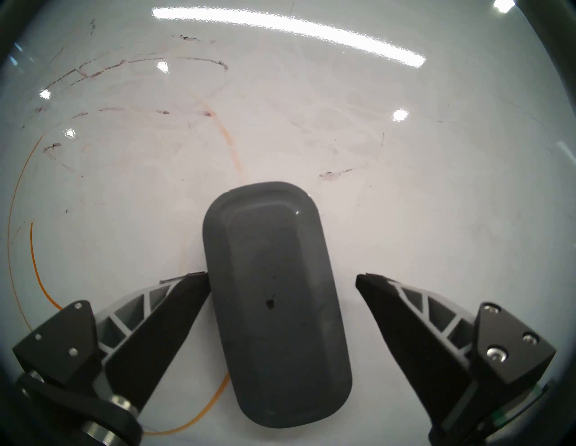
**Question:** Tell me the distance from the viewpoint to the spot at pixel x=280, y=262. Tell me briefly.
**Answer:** The spot at pixel x=280, y=262 lies at roughly 10.1 centimeters from the camera.

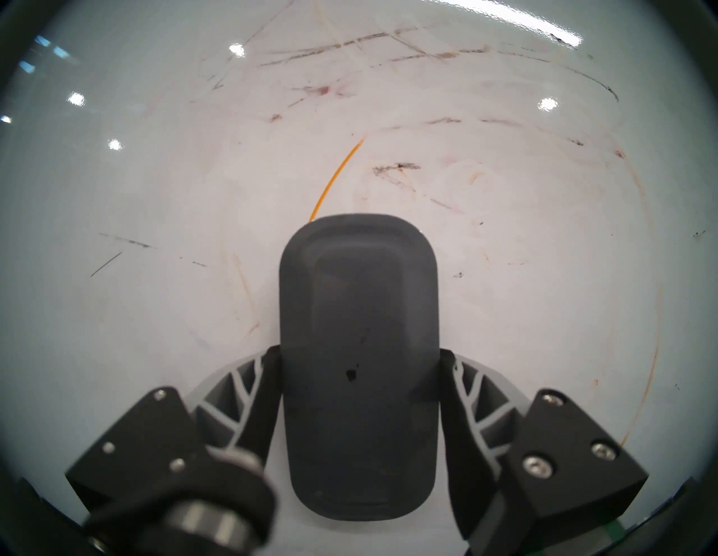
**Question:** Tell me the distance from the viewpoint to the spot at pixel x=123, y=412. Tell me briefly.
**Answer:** The spot at pixel x=123, y=412 lies at roughly 12.6 centimeters from the camera.

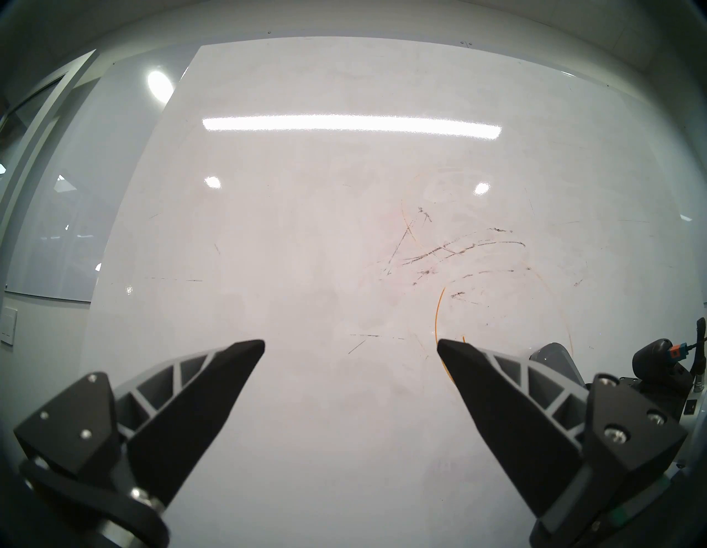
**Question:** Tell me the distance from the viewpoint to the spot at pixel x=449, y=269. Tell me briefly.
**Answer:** The spot at pixel x=449, y=269 lies at roughly 37.5 centimeters from the camera.

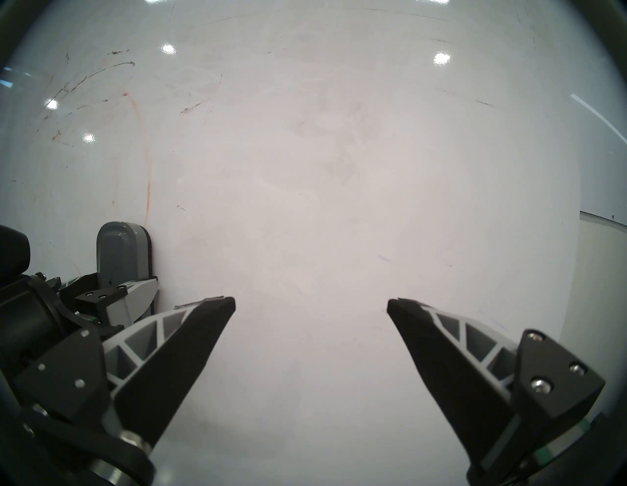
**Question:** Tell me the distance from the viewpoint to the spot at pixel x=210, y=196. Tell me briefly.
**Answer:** The spot at pixel x=210, y=196 lies at roughly 22.3 centimeters from the camera.

